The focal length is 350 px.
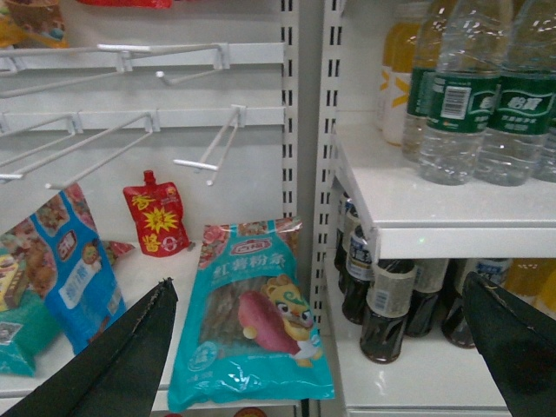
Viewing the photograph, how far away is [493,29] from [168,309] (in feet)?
1.282

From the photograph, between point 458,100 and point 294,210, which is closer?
point 458,100

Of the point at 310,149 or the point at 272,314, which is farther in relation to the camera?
the point at 310,149

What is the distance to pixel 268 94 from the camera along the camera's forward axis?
612mm

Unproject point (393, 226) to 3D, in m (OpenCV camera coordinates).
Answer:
(0.104, 0.009, 0.336)

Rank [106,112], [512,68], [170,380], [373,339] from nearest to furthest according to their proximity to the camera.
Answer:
[512,68]
[170,380]
[373,339]
[106,112]

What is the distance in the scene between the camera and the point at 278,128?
64.4cm

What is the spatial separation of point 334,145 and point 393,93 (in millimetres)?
141

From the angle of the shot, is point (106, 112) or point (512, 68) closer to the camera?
point (512, 68)

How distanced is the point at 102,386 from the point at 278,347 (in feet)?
1.362

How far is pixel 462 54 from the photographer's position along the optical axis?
341 mm

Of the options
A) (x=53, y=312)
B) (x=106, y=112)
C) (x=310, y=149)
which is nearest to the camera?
(x=53, y=312)

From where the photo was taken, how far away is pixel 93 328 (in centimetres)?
46.5

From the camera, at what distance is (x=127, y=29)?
0.543 meters

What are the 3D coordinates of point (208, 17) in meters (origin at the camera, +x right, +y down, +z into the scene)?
(-0.119, -0.315, 0.546)

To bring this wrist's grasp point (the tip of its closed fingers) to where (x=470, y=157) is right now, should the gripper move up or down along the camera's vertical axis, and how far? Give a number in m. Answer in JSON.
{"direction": "up", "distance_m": 0.089}

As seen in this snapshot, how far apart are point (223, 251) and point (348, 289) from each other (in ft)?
0.804

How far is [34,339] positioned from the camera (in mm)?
479

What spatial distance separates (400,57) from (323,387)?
441 mm

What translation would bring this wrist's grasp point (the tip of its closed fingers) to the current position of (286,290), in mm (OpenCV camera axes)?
(-7, 92, 449)

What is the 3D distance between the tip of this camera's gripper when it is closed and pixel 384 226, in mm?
252

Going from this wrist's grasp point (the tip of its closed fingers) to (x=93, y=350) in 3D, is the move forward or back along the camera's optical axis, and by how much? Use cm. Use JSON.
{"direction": "back", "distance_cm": 2.9}

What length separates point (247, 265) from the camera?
1.979 feet

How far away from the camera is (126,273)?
0.663m

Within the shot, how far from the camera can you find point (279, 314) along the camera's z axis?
19.92 inches

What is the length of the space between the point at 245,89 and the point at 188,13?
0.142 m

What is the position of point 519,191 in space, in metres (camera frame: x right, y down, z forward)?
(0.262, -0.029, 0.388)
